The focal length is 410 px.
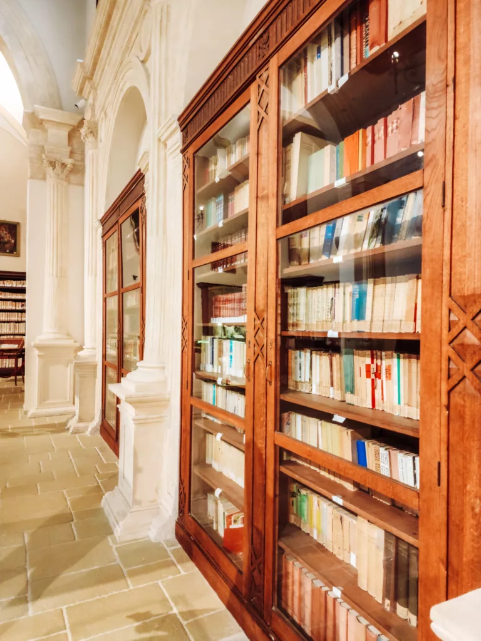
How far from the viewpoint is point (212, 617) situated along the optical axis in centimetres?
197

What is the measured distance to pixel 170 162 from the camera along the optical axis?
2.92 metres

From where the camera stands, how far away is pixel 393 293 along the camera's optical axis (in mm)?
1285

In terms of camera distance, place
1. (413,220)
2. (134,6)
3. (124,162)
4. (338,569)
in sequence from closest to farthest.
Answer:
1. (413,220)
2. (338,569)
3. (134,6)
4. (124,162)

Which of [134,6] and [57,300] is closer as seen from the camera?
[134,6]

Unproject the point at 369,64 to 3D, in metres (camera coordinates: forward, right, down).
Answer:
(1.42, 0.44, -0.88)

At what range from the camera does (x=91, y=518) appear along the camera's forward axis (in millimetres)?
2977

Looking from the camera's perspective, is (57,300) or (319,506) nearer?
(319,506)

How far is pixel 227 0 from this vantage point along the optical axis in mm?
2670

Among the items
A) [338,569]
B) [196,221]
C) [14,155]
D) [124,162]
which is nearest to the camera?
[338,569]

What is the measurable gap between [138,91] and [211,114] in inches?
100

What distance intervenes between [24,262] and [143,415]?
9.05 m

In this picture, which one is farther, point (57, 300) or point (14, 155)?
point (14, 155)

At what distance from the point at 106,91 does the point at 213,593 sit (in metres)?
5.41

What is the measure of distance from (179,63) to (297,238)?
197 cm

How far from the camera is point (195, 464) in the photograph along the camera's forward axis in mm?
2514

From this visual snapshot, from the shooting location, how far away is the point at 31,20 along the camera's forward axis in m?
6.16

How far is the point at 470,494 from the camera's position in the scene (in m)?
0.99

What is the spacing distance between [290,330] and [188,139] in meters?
1.55

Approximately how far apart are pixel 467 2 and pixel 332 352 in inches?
41.9

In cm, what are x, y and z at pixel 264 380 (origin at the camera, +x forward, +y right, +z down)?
(178, 10, 26)

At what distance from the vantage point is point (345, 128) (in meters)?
1.55

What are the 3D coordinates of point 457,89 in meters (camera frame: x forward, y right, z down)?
(1.01, 0.53, -0.57)
